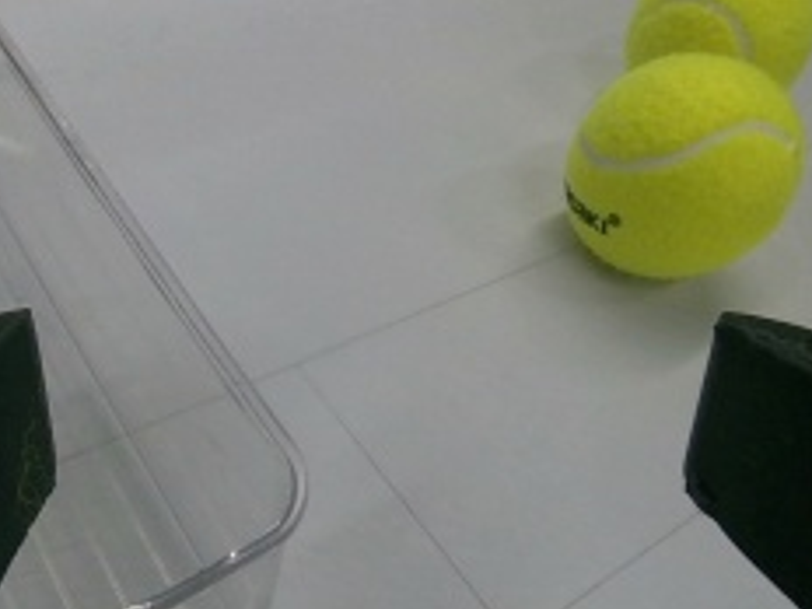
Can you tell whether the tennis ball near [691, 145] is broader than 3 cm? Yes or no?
yes
